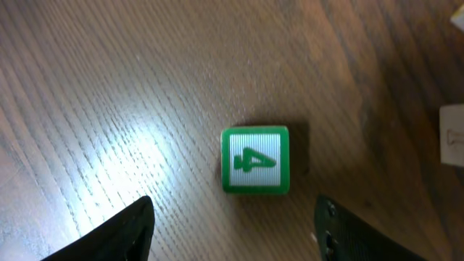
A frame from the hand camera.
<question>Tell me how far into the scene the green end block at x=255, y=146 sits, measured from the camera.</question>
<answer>Depth: 0.103 metres.</answer>
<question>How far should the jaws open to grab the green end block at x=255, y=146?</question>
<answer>Best guess: 0.030 metres.</answer>
